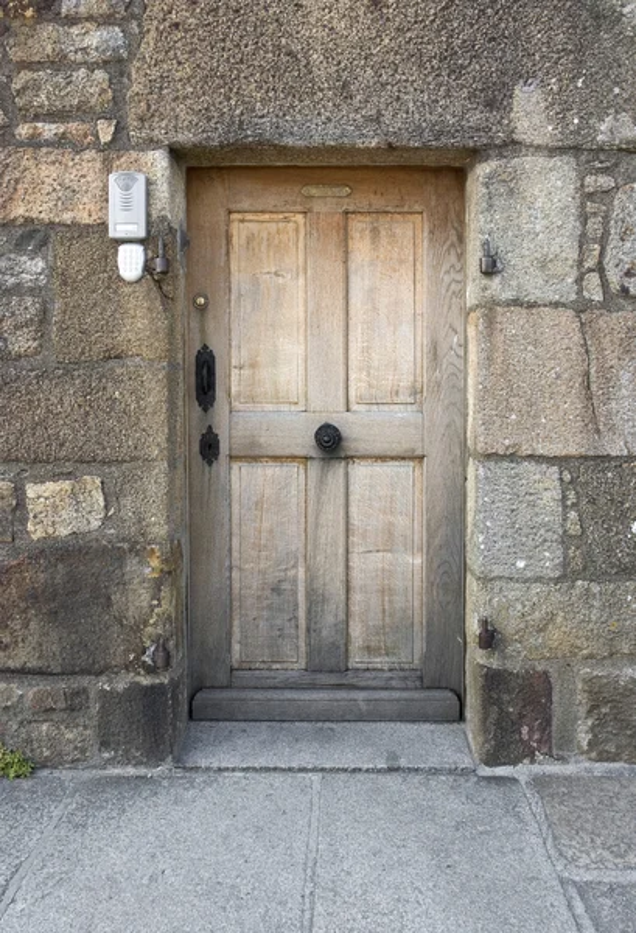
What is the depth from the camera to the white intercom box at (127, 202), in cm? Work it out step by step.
Opposite edges: (128, 171), (127, 241)
True span parallel to the image plane: about 22.0 cm
Span in the image = sqrt((128 - 127)^2 + (241 - 171)^2) = 70 px
Focal length: about 810 px
Depth = focal length * true span / span in the image = 810 * 22.0 / 70 = 254.6 cm
